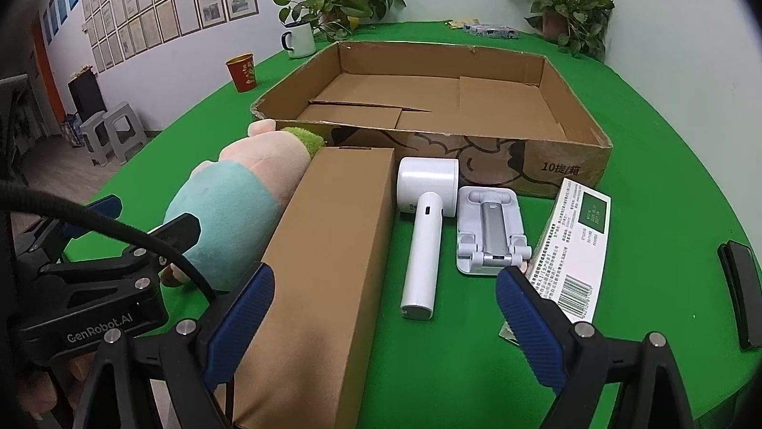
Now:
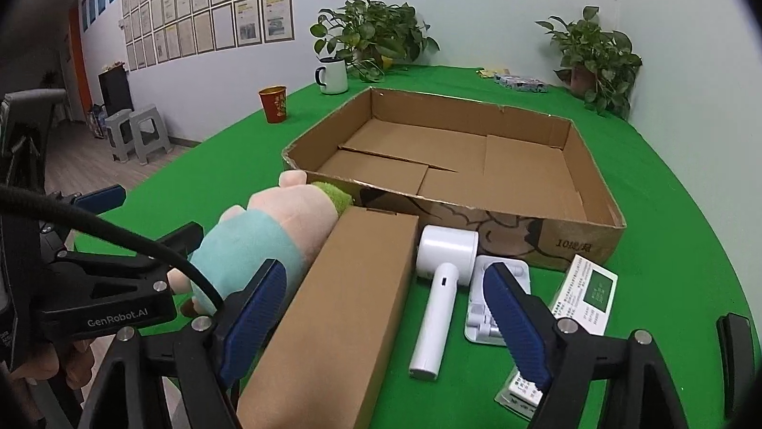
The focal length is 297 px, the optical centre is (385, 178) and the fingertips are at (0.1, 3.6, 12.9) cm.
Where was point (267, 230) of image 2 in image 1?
[236, 177]
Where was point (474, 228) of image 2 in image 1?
[454, 156]
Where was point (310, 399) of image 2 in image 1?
[294, 352]
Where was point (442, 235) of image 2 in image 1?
[421, 165]
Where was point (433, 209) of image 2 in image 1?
[409, 141]
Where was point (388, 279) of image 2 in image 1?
[368, 215]
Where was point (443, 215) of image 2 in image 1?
[419, 146]
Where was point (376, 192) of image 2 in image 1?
[348, 130]
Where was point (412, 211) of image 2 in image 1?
[387, 144]
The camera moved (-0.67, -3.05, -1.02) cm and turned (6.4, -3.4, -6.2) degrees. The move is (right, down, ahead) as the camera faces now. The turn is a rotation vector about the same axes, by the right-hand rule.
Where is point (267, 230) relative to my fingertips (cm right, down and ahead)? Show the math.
Match in image 1: (236, 177)
Lens distortion: too large to triangulate
Estimated depth: about 22.2 cm
Right of the camera: about -9.5 cm
Down from the camera: about 4.1 cm
Offset = (right, down, depth) - fingertips = (-9.5, 4.1, 22.2) - (0.1, 3.6, 12.9) = (-9.6, 0.5, 9.3) cm
Is that point where the fingertips would close? no
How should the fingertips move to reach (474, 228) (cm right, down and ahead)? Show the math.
Match in image 1: (454, 156)
Lens distortion: too large to triangulate
Estimated depth: about 27.5 cm
Right of the camera: about 8.6 cm
Down from the camera: about 4.8 cm
Offset = (right, down, depth) - fingertips = (8.6, 4.8, 27.5) - (0.1, 3.6, 12.9) = (8.5, 1.2, 14.6) cm
Is that point where the fingertips would close? no
